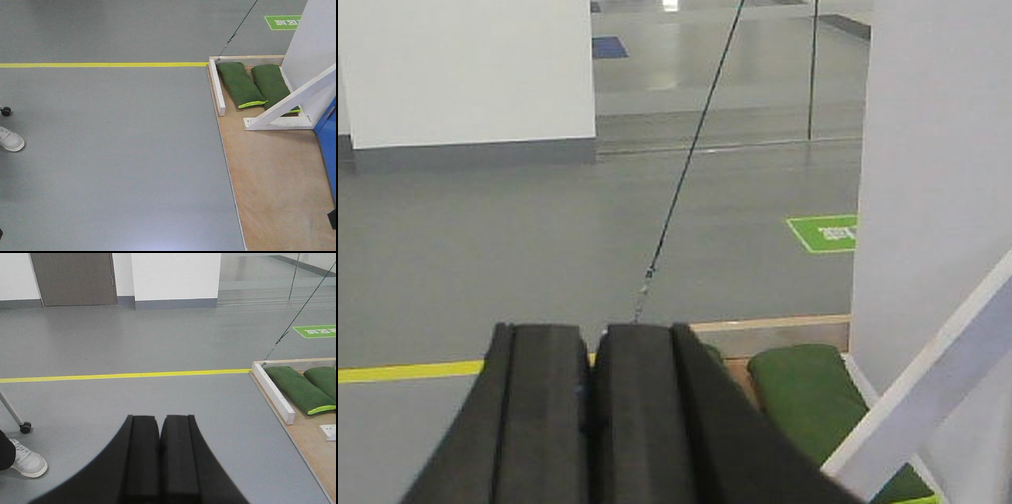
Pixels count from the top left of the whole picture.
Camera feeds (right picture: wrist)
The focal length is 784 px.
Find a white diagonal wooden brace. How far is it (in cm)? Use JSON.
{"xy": [941, 374], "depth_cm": 107.0}
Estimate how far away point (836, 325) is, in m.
1.764
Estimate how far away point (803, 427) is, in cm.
144.1
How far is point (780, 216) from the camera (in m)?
2.610
